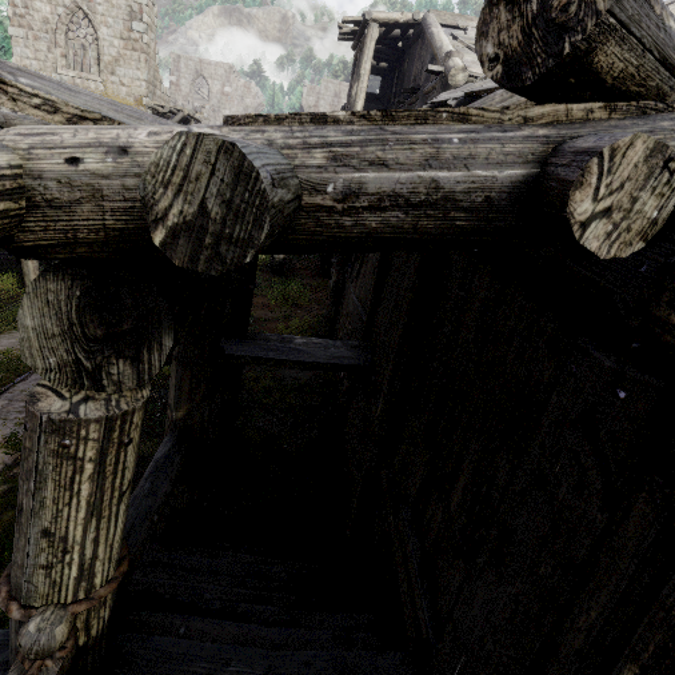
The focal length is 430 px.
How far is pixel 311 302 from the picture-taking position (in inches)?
617

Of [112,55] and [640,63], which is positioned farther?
[112,55]

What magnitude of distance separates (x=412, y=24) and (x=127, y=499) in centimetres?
1976

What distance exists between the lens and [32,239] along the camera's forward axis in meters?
1.33

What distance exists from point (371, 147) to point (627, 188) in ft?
2.39

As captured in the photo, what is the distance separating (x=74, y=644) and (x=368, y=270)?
6.71 meters

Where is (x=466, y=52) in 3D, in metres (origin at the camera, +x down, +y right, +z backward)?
(-9.24, 4.17, -13.28)

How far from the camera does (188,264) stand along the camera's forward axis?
1004mm

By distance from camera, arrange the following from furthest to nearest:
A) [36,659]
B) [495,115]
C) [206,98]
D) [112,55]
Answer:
[206,98]
[112,55]
[36,659]
[495,115]

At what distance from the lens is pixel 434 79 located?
1356cm

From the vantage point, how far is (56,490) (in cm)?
170

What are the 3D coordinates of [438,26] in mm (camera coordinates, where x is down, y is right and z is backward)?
(-11174, 3607, -14670)

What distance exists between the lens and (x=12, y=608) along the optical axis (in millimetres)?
1911

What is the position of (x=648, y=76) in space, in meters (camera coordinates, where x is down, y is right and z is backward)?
(-0.95, 1.14, -1.49)

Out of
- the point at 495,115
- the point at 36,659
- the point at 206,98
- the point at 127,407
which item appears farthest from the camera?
the point at 206,98

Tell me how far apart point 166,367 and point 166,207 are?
9451 millimetres

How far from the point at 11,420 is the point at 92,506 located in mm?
7144

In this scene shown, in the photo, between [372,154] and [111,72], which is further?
[111,72]

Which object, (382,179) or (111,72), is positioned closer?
(382,179)

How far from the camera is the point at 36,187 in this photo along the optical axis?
1.27m

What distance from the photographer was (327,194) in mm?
1301

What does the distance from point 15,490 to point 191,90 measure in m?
46.5

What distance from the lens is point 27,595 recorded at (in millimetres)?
1917
